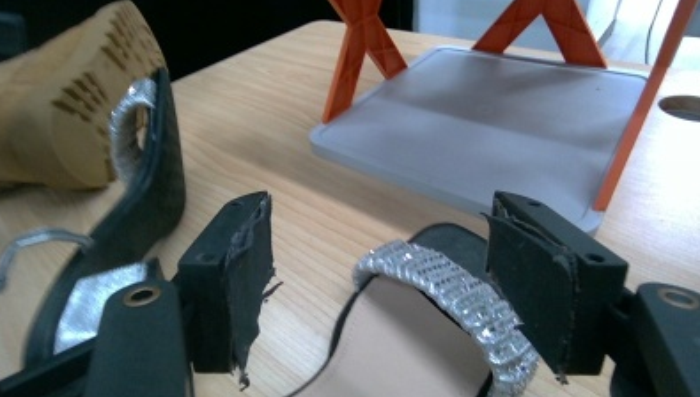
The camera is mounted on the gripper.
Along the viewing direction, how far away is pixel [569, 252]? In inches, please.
around 2.8 in
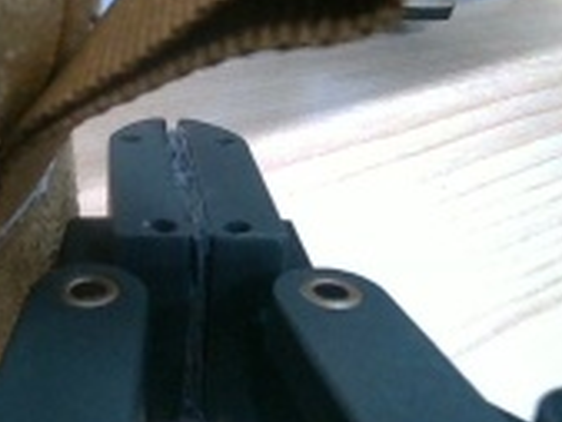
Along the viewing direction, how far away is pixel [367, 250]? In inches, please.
around 8.9 in
